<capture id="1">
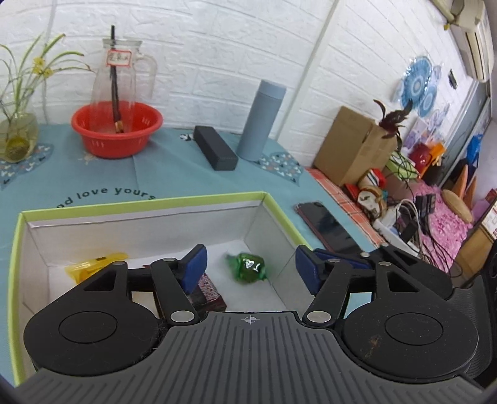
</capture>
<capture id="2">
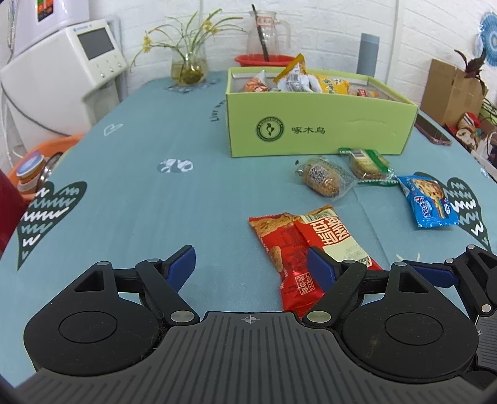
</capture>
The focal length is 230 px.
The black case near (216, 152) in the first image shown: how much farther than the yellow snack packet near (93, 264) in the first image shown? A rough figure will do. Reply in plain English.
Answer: Relative to the yellow snack packet near (93, 264) in the first image shown, the black case near (216, 152) in the first image shown is further back by 10 in.
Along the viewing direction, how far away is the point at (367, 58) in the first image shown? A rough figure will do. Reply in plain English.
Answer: The image puts the point at (367, 58) in the first image shown at a depth of 25 in.
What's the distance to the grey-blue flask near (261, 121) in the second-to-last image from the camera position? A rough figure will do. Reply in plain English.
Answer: The distance between the lens and the grey-blue flask near (261, 121) in the second-to-last image is 19 in.
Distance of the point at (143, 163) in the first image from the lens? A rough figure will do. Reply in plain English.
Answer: Looking through the camera, the point at (143, 163) in the first image is about 15 in away.
